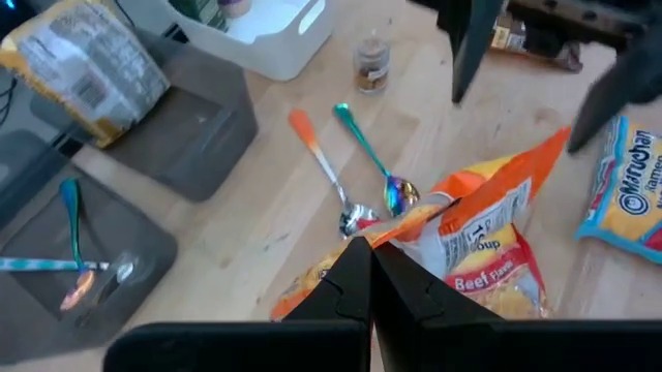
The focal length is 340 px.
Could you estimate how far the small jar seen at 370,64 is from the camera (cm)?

36.3 cm

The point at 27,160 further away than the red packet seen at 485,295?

Yes

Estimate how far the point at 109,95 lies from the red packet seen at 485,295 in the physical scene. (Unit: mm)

419 mm

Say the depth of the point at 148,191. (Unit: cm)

37.1 cm

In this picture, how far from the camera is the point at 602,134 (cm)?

35.1 cm

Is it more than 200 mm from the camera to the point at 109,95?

Yes

